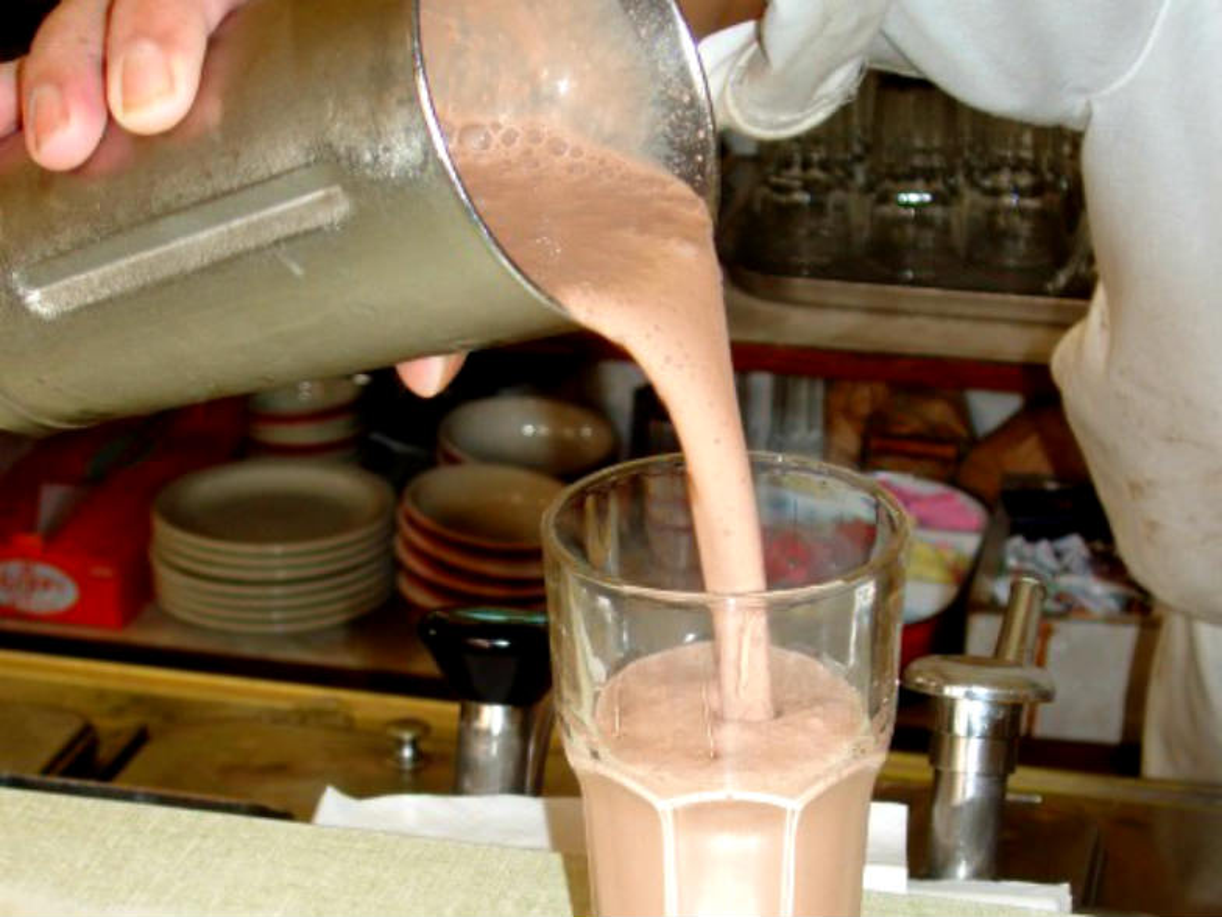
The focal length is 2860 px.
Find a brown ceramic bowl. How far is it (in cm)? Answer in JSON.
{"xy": [527, 435], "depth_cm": 187.3}
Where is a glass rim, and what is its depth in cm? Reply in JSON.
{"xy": [756, 594], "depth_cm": 72.6}
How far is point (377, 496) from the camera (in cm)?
177.7
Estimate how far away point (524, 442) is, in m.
1.869
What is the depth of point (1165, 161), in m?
1.036
